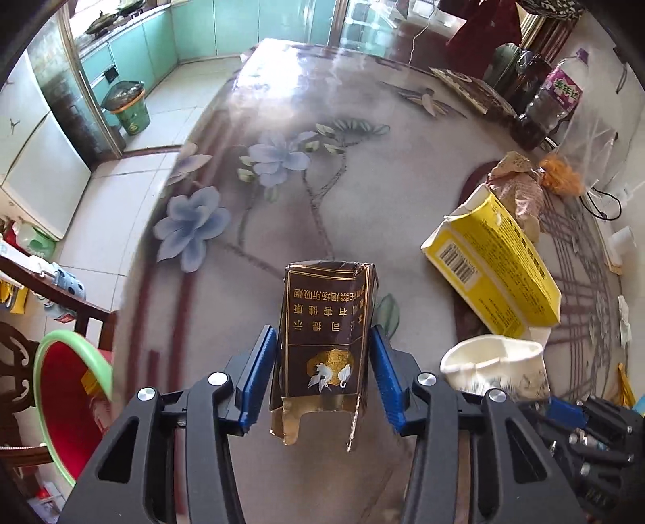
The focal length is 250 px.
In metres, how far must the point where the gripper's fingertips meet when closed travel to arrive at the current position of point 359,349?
0.031

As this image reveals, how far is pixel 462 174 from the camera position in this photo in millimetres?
215

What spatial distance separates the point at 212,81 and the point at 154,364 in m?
2.107

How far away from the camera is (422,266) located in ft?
0.558

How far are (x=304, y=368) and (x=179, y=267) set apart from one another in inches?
4.23

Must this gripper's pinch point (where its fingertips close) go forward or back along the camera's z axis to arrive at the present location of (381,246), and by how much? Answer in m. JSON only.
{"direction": "forward", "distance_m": 0.040}

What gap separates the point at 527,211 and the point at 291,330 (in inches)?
7.36

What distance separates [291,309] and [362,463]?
0.363ft

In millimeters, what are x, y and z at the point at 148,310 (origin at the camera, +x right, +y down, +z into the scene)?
(-115, 26, 133)

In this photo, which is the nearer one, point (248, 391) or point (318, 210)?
point (248, 391)

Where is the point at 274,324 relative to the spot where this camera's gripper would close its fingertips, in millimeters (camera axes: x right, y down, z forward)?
(-28, -3, 13)

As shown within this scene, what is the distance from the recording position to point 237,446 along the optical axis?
0.114 meters

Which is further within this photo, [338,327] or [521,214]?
[521,214]

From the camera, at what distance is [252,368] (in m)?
0.084

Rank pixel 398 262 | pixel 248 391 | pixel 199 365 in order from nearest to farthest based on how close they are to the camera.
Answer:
pixel 248 391 < pixel 199 365 < pixel 398 262

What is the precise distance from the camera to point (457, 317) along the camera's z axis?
0.160 metres

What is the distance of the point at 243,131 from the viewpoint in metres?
0.192

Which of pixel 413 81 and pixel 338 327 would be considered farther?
pixel 413 81

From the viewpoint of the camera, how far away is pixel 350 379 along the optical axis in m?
0.101

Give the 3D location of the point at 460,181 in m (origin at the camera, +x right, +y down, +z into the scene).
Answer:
(0.138, -0.091, 0.211)

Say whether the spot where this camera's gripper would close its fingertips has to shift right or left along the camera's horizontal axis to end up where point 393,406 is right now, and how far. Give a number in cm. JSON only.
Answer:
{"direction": "right", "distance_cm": 2.4}

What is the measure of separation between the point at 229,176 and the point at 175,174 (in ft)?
0.167

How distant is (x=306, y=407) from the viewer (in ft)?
0.326

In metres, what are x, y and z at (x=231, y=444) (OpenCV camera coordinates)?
(-0.055, 0.103, 0.114)

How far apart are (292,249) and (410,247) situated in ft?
0.280

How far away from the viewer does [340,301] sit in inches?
4.33

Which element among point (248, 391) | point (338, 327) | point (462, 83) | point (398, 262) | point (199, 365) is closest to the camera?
point (248, 391)
